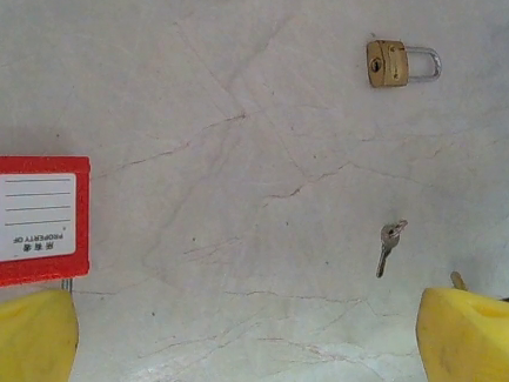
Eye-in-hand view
- If we cropped this photo down to only its left half, would the brass padlock still be in it?
- no
- Which edge of the image, right or left, is the brass padlock closer to than the gripper is?
- right
- Ranking the objects by how close they appear to the image's bottom edge, closest first, does the brass padlock rank above the small key near x=392, y=232?
- no
- A caption banner slides in from one edge of the photo. From which edge, top or bottom, must it come to cover the brass padlock before the small key near x=392, y=232?
- top
